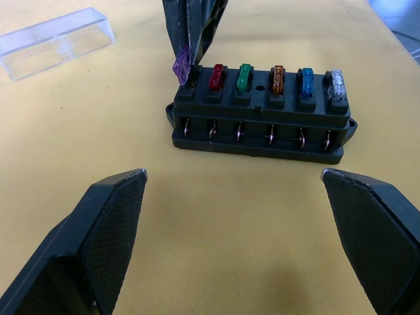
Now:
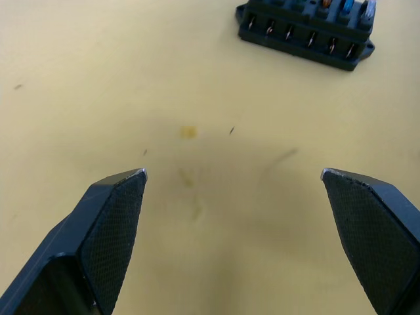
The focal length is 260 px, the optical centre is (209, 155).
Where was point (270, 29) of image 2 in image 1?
[214, 131]
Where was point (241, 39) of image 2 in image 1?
[179, 148]
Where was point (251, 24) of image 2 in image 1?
[185, 130]
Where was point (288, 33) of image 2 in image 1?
[238, 132]
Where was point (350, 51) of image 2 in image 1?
[328, 141]
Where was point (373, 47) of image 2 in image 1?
[354, 124]
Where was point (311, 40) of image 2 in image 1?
[271, 136]
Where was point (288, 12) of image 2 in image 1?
[230, 108]
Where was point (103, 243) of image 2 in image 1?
on the gripper
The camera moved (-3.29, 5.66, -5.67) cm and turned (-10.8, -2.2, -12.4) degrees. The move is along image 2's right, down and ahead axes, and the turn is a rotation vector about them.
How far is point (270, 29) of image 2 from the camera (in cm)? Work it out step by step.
Match in image 1: (214, 131)
Lens distortion: small
With the camera's turn undone = (214, 131) rotated by (10.8, 2.2, 12.4) degrees = (235, 83)
Disparity in y = 83 − 29 = 54 px
Pixels from centre = 83 − 155 = -72 px
Depth = (focal length × move down − pixels from centre × move ahead) / disparity = (260 × 5.66 − (-72) × (-5.67)) / 54 = (1471.6 − 408.24) / 54 = 1063.36 / 54 = 19.7 cm
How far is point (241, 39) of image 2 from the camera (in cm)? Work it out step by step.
Match in image 1: (179, 148)
Lens distortion: small
With the camera's turn undone = (179, 148) rotated by (10.8, 2.2, 12.4) degrees = (196, 93)
Disparity in y = 93 − 39 = 54 px
Pixels from centre = 93 − 155 = -62 px
Depth = (focal length × move down − pixels from centre × move ahead) / disparity = (260 × 5.66 − (-62) × (-5.67)) / 54 = (1471.6 − 351.54) / 54 = 1120.06 / 54 = 20.7 cm
